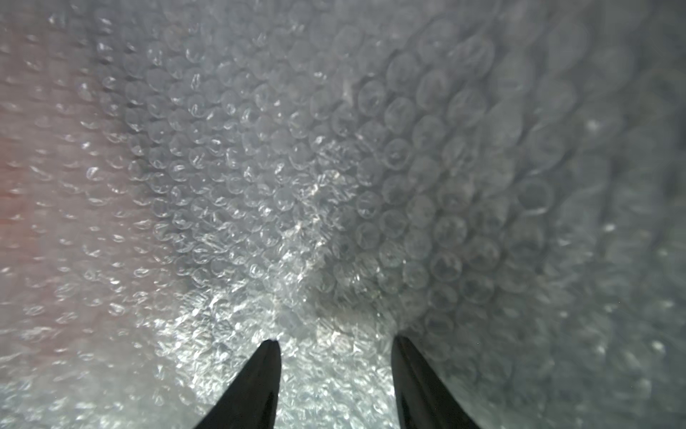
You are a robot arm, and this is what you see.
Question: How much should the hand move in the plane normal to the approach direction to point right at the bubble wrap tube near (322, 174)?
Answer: 1 centimetre left, 6 centimetres up.

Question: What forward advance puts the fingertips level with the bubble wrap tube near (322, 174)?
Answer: About 2 centimetres.

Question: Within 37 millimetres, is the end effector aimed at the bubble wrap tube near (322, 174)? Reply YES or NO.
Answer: NO

